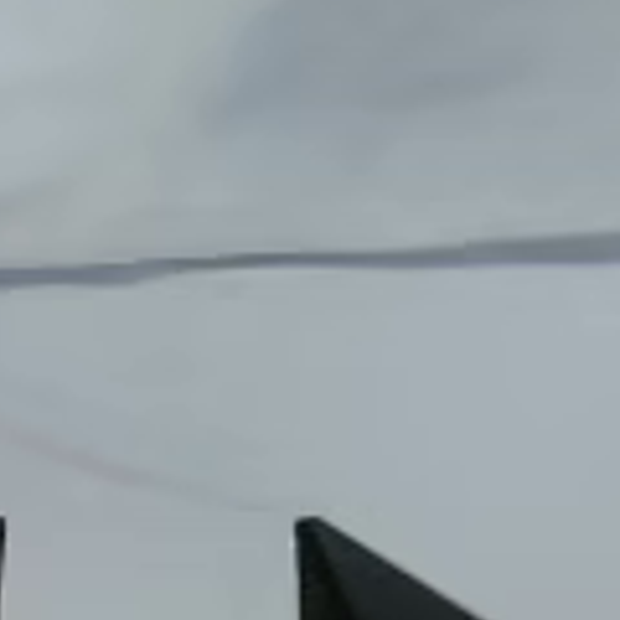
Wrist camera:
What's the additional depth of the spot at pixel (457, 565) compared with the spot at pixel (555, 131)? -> 3.6 cm.
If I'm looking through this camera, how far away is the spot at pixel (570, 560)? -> 26.3 cm.
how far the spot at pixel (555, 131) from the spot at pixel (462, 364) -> 5.4 cm.
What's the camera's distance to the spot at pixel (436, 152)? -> 25.5 cm.
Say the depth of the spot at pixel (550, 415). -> 25.6 cm.
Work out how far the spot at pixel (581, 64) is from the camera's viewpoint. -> 23.6 cm.
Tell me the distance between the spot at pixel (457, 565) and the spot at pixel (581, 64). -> 11.5 cm.
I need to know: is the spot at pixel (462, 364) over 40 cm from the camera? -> No.
